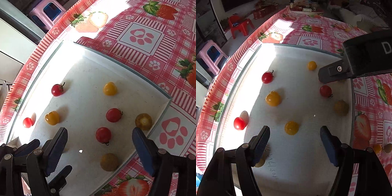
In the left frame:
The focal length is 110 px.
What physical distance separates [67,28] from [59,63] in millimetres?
87

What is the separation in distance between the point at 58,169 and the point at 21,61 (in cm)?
133.6

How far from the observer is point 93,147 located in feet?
0.515

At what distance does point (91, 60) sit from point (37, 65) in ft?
0.405

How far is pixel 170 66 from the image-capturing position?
0.485ft

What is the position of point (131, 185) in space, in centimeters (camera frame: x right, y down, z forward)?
(5.1, 13.3, 12.6)

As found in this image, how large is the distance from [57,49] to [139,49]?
0.491 feet

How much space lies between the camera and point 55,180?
107 mm

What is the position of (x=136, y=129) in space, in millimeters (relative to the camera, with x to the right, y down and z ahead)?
(38, 31, 102)

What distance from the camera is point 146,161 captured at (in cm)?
7.1

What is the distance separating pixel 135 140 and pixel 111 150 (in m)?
0.060

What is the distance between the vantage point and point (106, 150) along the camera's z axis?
15.0 centimetres

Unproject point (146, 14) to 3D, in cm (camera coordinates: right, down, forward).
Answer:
(10.8, -18.8, 18.4)

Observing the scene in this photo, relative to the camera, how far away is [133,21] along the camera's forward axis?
18.9cm

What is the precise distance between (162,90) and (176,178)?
0.456 feet

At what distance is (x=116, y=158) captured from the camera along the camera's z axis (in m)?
0.129

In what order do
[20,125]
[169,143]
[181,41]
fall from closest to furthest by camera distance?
[169,143]
[181,41]
[20,125]

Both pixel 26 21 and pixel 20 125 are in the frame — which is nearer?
pixel 20 125

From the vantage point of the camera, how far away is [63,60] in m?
0.213

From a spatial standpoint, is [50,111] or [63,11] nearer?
[50,111]

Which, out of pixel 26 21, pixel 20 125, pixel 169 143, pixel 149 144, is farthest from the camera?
pixel 26 21

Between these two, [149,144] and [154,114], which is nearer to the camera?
[149,144]

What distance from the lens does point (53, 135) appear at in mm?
182
